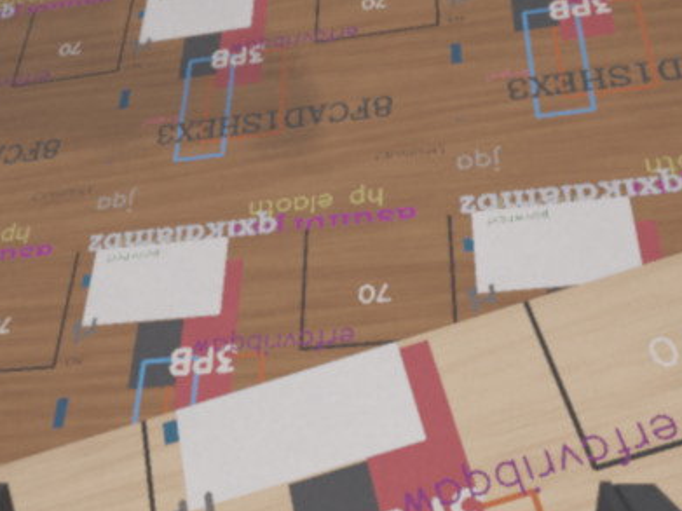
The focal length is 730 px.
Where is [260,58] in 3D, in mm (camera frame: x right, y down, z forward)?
(-54, -131, 502)

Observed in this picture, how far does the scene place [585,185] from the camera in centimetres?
39.6

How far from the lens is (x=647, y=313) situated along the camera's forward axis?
349mm

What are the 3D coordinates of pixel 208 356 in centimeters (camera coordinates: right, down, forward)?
(-7.1, 5.5, 38.9)

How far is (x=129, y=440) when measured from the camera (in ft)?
1.222

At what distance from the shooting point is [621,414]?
326 mm

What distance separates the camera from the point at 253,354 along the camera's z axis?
0.384 meters

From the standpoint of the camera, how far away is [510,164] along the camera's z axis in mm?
413

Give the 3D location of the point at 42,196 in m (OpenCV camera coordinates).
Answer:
(-0.192, -0.037, 0.478)

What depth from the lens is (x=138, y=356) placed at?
399 millimetres

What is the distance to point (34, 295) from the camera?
437 mm

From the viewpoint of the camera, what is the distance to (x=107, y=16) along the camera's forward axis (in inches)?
22.04
